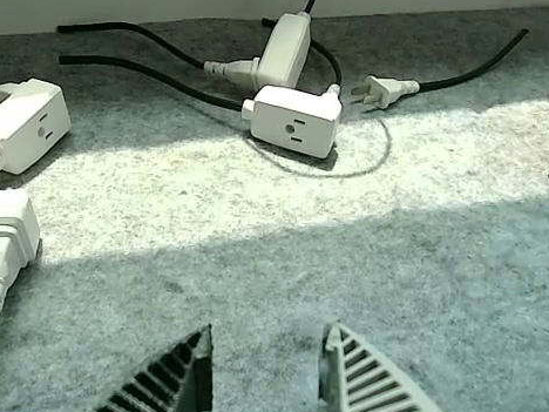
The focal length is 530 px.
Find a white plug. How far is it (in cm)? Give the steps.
Position in the image: (292, 119)
Opposite edges: (251, 122), (338, 121)
Size in the image = sqrt((338 - 251)**2 + (122 - 121)**2) = 87 px
Real size ~ 5.1 cm
Depth = focal length * real size / size in the image = 530 * 5.1 / 87 = 31.1 cm
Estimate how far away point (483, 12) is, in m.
0.48
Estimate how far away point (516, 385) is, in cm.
22.9
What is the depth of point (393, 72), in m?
0.40
